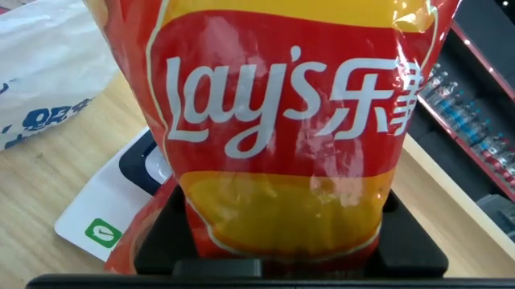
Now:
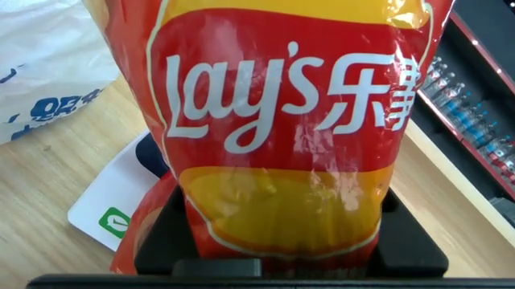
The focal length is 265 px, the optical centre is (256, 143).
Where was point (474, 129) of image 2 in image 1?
[467, 127]
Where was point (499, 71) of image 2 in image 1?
[491, 69]
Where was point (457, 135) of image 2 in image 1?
[451, 133]
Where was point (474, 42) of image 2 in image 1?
[466, 41]
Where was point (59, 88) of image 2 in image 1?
[49, 100]
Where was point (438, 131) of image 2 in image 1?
[432, 129]
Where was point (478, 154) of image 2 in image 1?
[472, 152]
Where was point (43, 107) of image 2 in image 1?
[34, 118]
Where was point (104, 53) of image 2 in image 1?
[93, 64]
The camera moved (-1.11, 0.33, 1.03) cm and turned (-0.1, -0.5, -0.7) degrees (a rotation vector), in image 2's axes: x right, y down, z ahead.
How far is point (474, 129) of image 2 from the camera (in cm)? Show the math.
Match in image 1: (467, 127)
Lens distortion: small
Corrected for the turn = (467, 127) rotated by (0.1, 0.5, 0.7) degrees = (471, 129)
Disparity in x = 471 − 474 = -3 px, too small to triangulate
Estimated depth ≈ 187.9 cm
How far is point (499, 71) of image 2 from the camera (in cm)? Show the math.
Match in image 1: (491, 69)
Lens distortion: small
Corrected for the turn = (491, 69) rotated by (0.1, 0.5, 0.7) degrees = (496, 71)
Disparity in x = 496 − 499 = -3 px, too small to triangulate
Estimated depth ≈ 170.4 cm
